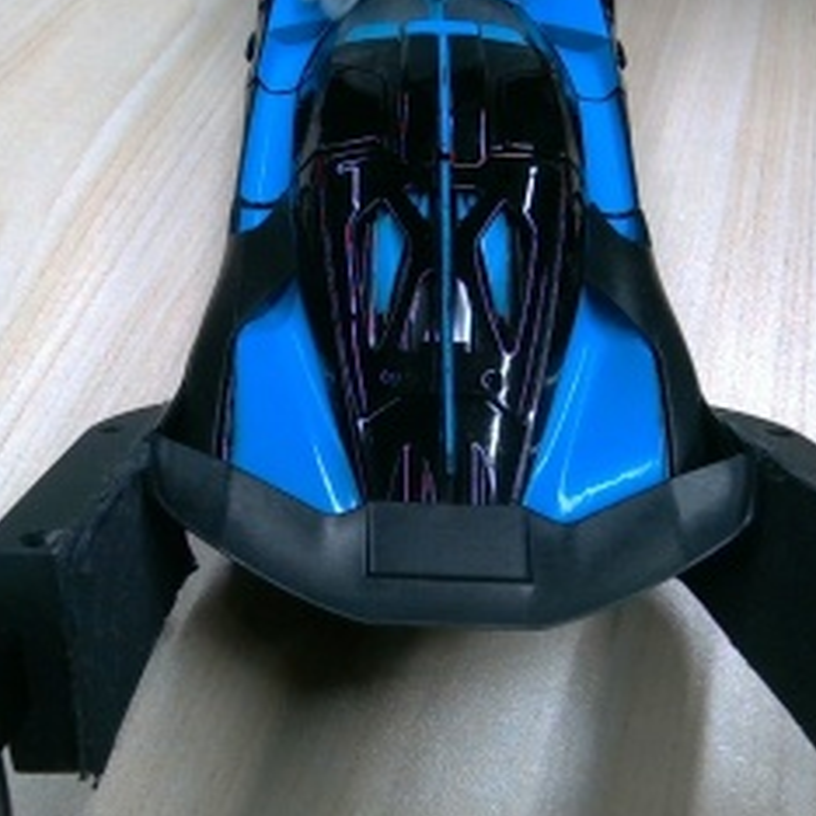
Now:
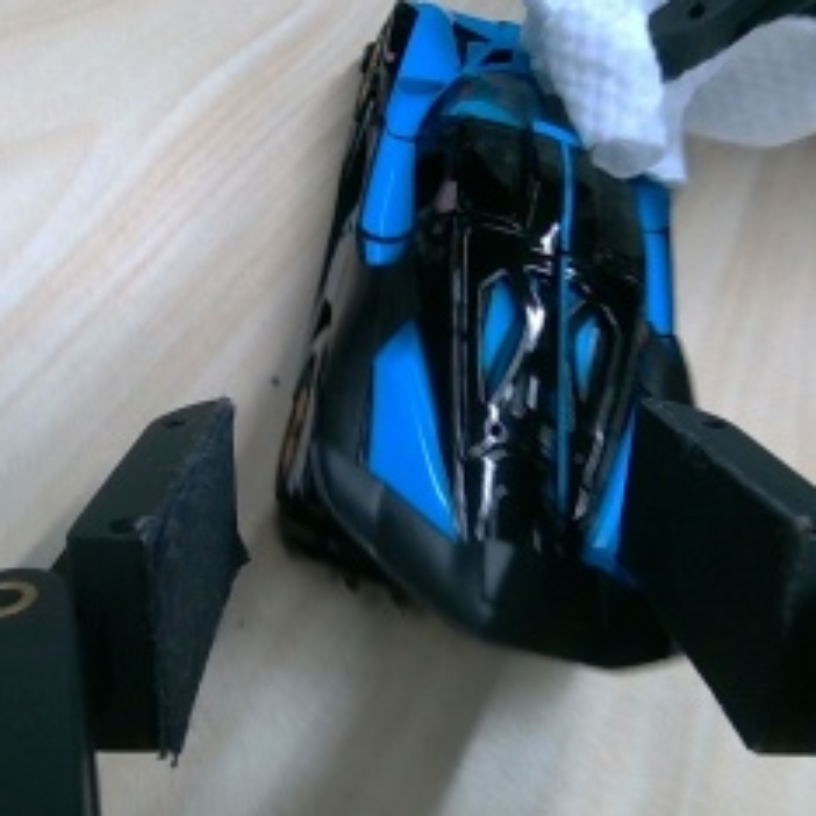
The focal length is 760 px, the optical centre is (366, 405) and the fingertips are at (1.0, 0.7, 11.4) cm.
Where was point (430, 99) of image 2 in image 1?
[316, 41]
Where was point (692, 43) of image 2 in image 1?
out of view
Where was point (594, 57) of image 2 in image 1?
out of view
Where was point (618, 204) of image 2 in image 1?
[526, 80]
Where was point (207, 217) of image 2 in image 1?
[126, 270]
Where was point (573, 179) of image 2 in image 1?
[451, 71]
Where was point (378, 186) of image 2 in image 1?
[254, 151]
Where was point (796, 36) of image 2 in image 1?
out of view
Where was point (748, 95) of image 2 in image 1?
out of view
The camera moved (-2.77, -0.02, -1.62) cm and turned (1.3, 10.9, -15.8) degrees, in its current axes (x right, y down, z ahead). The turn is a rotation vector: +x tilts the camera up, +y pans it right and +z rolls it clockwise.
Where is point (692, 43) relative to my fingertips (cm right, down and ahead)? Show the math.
In image 1: out of view, so can't triangulate
Depth ≈ 14.2 cm
Right of the camera = (x − centre x) × depth / focal length = (692 − 366) × 14.2 / 760 = 6.1 cm
Down from the camera = (y − centre y) × depth / focal length = (43 − 405) × 14.2 / 760 = -6.8 cm
From the fingertips = (right, down, depth) − fingertips = (6.1, -6.8, 14.2) − (1.0, 0.7, 11.4) = (5.1, -7.5, 2.8) cm
Between the fingers? no
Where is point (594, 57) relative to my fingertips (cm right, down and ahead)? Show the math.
In image 1: out of view, so can't triangulate
Depth ≈ 12.6 cm
Right of the camera = (x − centre x) × depth / focal length = (594 − 366) × 12.6 / 760 = 3.8 cm
Down from the camera = (y − centre y) × depth / focal length = (57 − 405) × 12.6 / 760 = -5.8 cm
From the fingertips = (right, down, depth) − fingertips = (3.8, -5.8, 12.6) − (1.0, 0.7, 11.4) = (2.8, -6.5, 1.2) cm
Between the fingers? no
